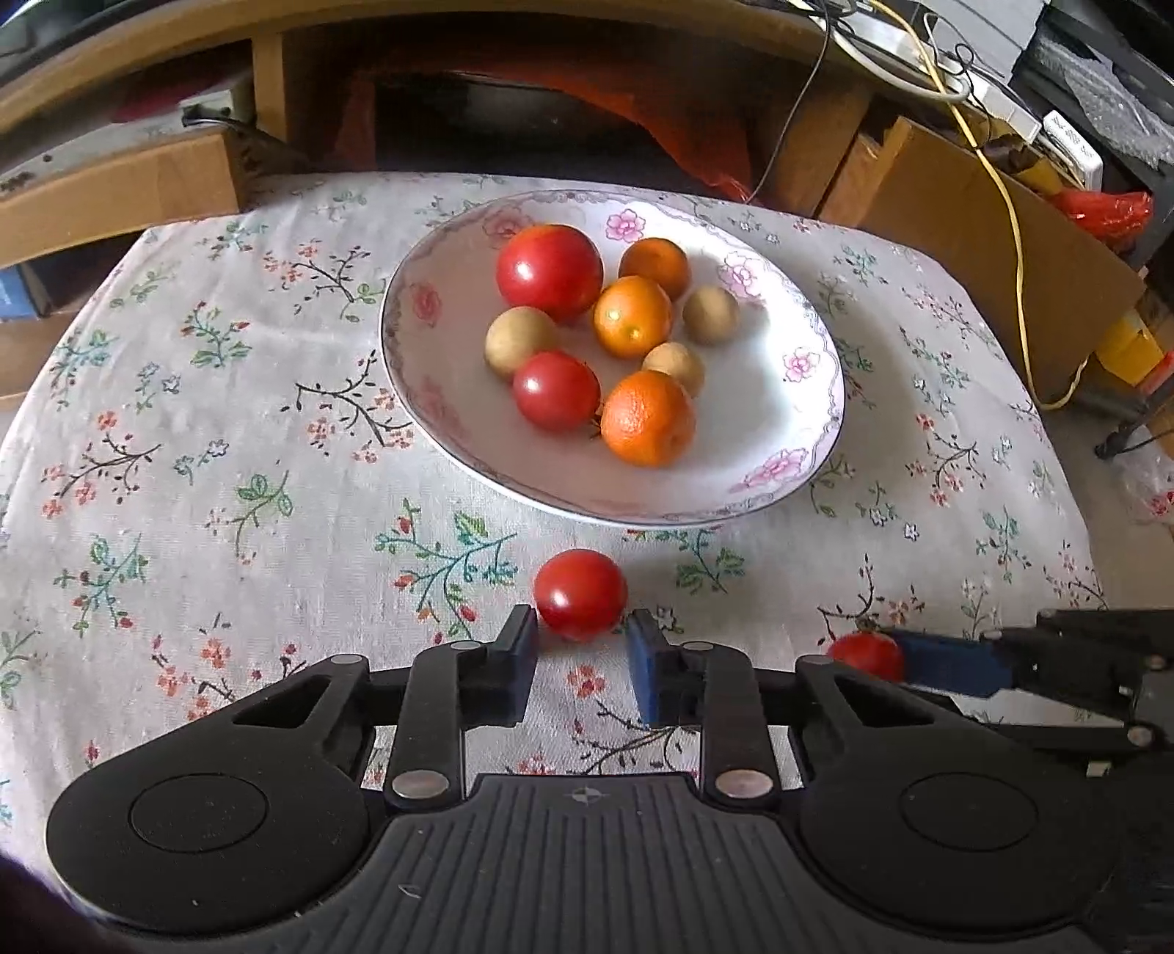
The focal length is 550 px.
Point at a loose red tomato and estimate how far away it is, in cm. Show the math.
Position in the image: (580, 593)
Edges: (559, 553), (600, 634)
Size in pixels = √((600 - 559)² + (634 - 553)²) = 91 px
Real size ≈ 2.6 cm
Depth = focal length × real size / size in pixels = 550 × 2.6 / 91 = 15.7 cm
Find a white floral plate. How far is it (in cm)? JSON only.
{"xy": [797, 412], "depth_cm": 20.9}
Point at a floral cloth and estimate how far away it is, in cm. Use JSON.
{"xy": [221, 456], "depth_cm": 17.6}
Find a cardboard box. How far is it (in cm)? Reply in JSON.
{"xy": [976, 213], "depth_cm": 30.5}
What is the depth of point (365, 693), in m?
0.09
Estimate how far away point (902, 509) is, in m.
0.22
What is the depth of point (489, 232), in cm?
22.7
